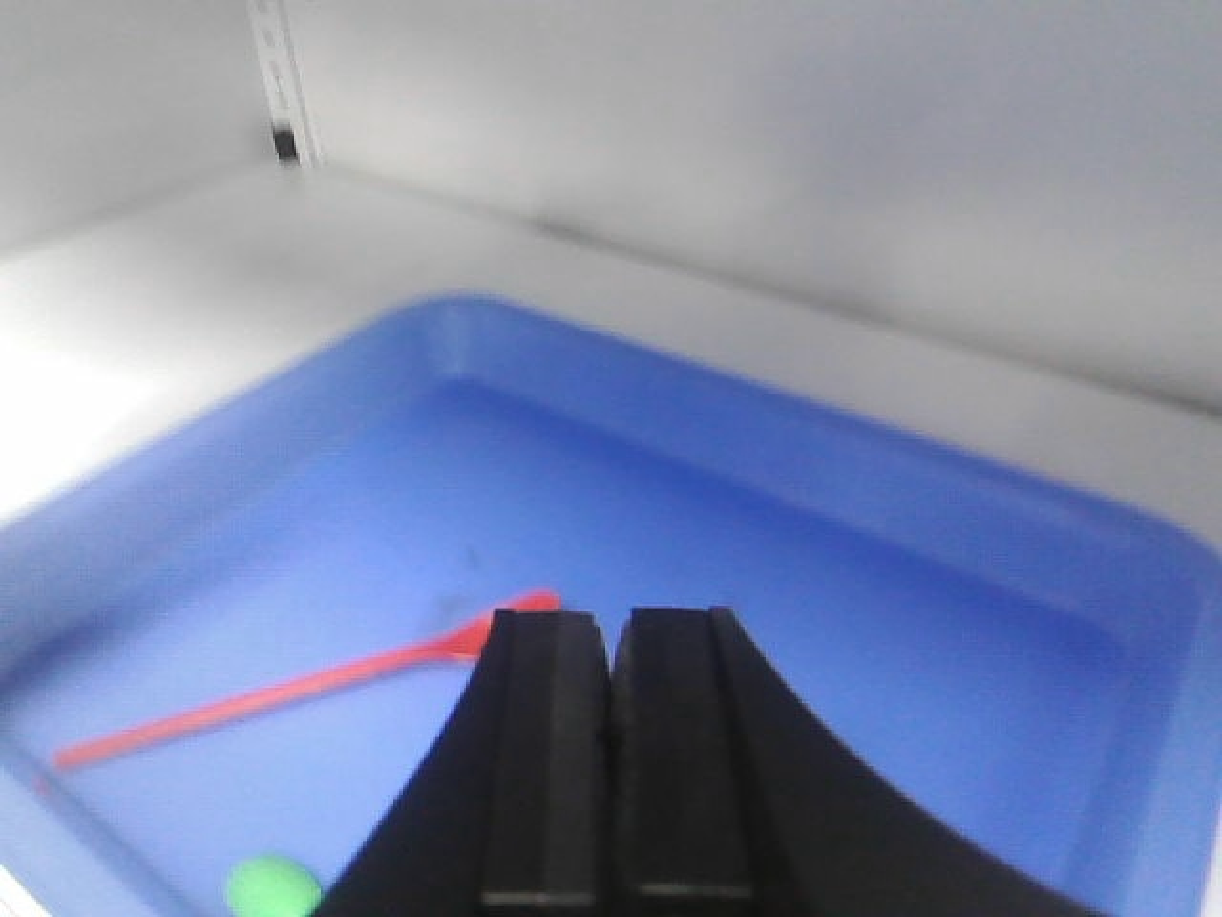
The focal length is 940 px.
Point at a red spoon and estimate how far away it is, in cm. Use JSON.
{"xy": [461, 644], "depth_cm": 28.8}
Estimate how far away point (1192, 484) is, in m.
0.36
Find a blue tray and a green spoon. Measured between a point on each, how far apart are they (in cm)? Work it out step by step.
Blue tray: pixel (999, 631), depth ≈ 29.5 cm
Green spoon: pixel (270, 887), depth ≈ 22.3 cm
Difference in the image plane ≈ 20.5 cm
Depth difference = 29.5 − 22.3 = 7.2 cm
Straight-line distance = √(difference in the image plane² + depth difference²) = √(20.5² + 7.2²) = 21.7 cm
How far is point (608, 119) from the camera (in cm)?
50.1
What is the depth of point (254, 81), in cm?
63.1
